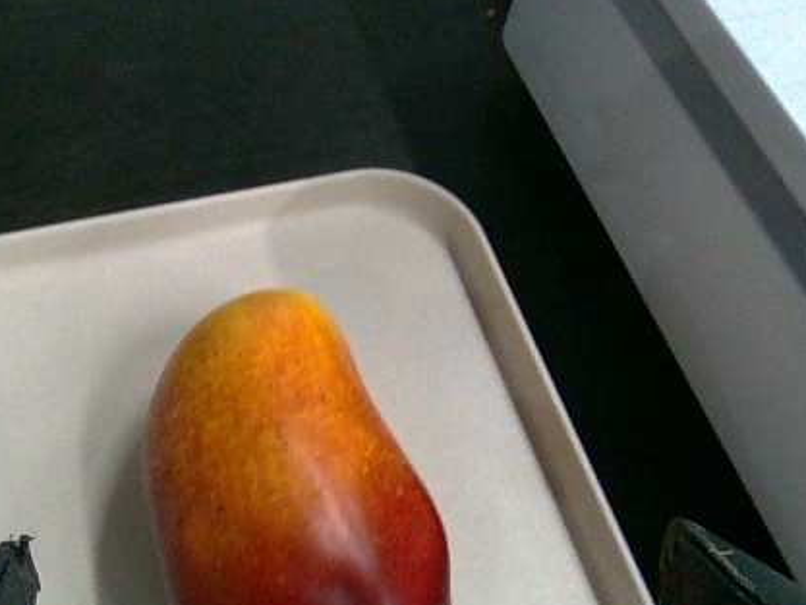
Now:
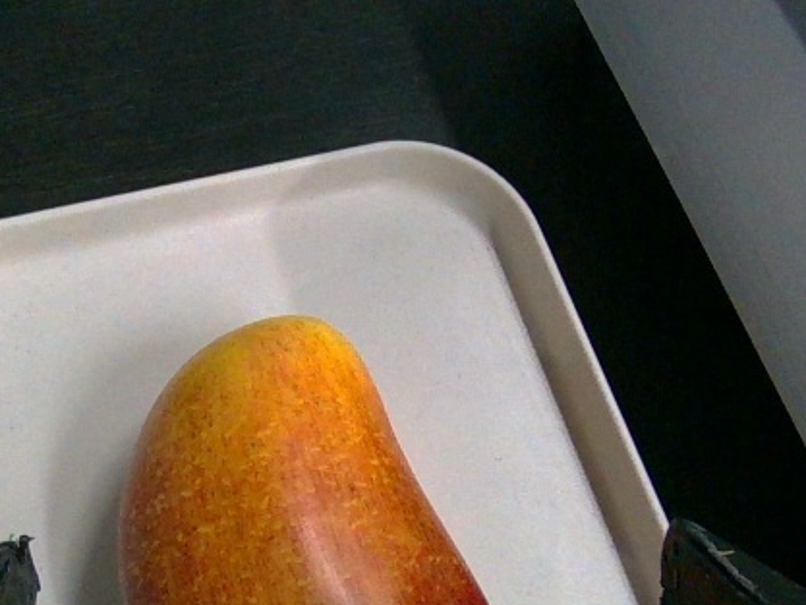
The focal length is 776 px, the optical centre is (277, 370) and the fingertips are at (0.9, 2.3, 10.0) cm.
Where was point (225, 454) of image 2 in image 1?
[227, 373]
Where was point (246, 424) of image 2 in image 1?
[243, 352]
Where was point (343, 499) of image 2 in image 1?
[315, 405]
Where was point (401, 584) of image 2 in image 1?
[358, 465]
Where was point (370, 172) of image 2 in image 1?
[349, 194]
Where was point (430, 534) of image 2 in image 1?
[384, 438]
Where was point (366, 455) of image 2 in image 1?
[335, 378]
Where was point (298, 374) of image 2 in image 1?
[284, 320]
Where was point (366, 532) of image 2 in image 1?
[332, 428]
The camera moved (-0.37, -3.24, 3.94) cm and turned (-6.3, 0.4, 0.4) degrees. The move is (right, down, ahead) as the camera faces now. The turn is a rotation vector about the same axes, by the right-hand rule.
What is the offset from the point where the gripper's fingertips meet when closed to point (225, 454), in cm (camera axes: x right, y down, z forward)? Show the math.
Match in image 1: (227, 373)
Lens distortion: small
Without the rotation = (227, 373) rotated by (6.3, -0.4, -0.4) degrees = (221, 288)
Disparity in y = 288 - 454 = -166 px
Pixels from centre = 288 - 370 = -82 px
Depth = (focal length * move down - pixels from centre * move ahead) / disparity = (776 * (-3.24) - (-82) * 3.94) / (-166) = (-2514.24 - (-323.08)) / (-166) = -2191.16 / (-166) = 13.2 cm
Right of the camera = (x - centre x) * depth / focal length = (225 - 277) * 13.2 / 776 = -0.9 cm
Down from the camera = (y - centre y) * depth / focal length = (454 - 370) * 13.2 / 776 = 1.4 cm
Offset = (right, down, depth) - fingertips = (-0.9, 1.4, 13.2) - (0.9, 2.3, 10.0) = (-1.8, -0.9, 3.2) cm
Between the fingers? no
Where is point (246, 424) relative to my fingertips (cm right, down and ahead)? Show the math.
Match in image 1: (243, 352)
Lens distortion: small
Without the rotation = (243, 352) rotated by (6.3, -0.4, -0.4) degrees = (237, 266)
Disparity in y = 266 - 424 = -158 px
Pixels from centre = 266 - 370 = -104 px
Depth = (focal length * move down - pixels from centre * move ahead) / disparity = (776 * (-3.24) - (-104) * 3.94) / (-158) = (-2514.24 - (-409.76)) / (-158) = -2104.48 / (-158) = 13.3 cm
Right of the camera = (x - centre x) * depth / focal length = (246 - 277) * 13.3 / 776 = -0.5 cm
Down from the camera = (y - centre y) * depth / focal length = (424 - 370) * 13.3 / 776 = 0.9 cm
Offset = (right, down, depth) - fingertips = (-0.5, 0.9, 13.3) - (0.9, 2.3, 10.0) = (-1.4, -1.4, 3.3) cm
Between the fingers? no
